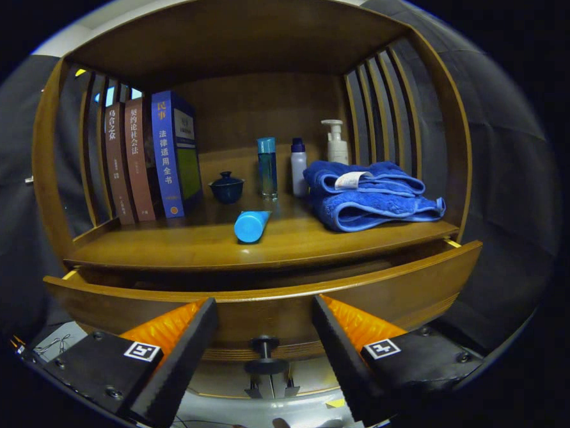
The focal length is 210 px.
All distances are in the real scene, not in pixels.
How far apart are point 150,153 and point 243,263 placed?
0.985ft

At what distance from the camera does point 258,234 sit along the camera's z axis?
0.216 metres

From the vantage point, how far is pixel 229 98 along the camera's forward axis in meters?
0.421

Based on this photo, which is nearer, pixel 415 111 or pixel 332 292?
pixel 332 292

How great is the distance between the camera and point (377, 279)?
13.4 cm

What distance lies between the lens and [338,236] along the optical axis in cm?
22.5

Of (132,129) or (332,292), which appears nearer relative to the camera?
(332,292)

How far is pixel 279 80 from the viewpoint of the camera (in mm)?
424

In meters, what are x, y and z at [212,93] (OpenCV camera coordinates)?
(-0.167, -0.338, 0.410)

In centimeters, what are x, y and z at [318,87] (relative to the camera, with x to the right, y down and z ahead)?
(9.7, -37.0, 44.2)

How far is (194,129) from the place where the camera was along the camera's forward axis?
0.429m

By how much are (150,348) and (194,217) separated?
29.6 centimetres

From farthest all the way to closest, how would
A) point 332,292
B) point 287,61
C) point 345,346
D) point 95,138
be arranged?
point 287,61, point 95,138, point 332,292, point 345,346

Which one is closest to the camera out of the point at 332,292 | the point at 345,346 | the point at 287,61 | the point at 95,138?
the point at 345,346

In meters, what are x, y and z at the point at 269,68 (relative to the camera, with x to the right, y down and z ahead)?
(-0.024, -0.410, 0.394)

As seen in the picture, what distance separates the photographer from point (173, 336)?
7.9 cm

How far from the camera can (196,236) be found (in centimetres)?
24.6

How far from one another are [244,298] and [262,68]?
54.3cm

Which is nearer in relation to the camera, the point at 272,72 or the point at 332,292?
the point at 332,292

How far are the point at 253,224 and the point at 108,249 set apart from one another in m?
0.198

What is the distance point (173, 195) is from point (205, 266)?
0.724 feet

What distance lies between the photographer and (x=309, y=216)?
302 mm

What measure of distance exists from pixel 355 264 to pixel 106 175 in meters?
0.414
